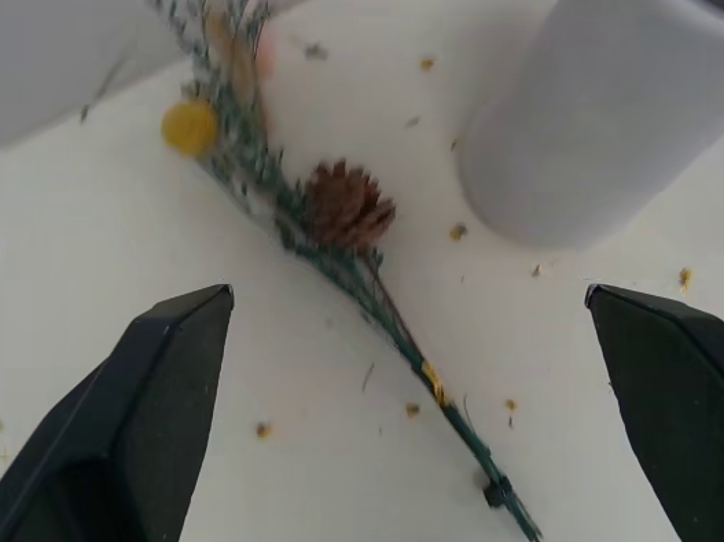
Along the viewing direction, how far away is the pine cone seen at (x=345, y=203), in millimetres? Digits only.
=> 227
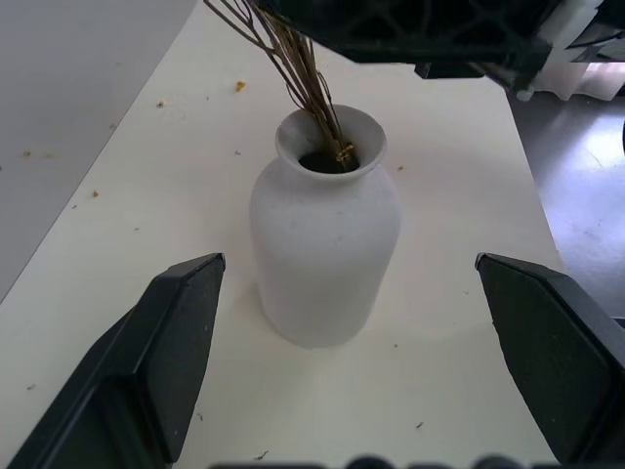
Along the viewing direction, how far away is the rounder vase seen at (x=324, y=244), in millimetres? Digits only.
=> 165
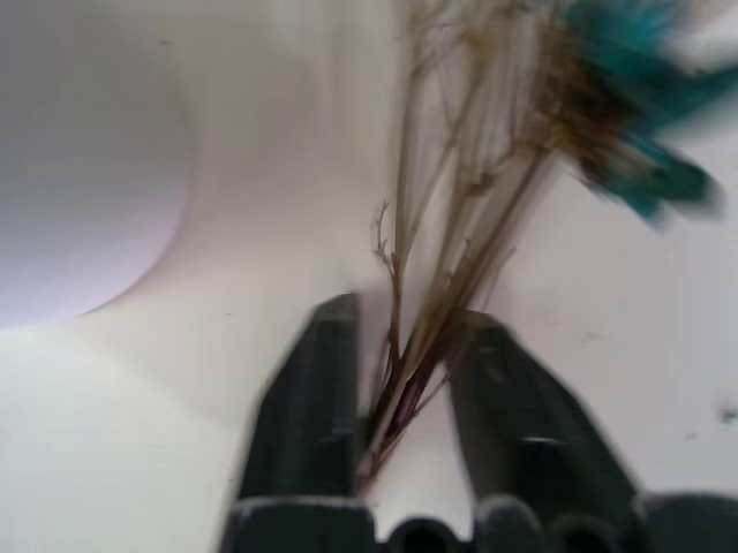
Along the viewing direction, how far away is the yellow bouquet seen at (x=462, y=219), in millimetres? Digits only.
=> 99
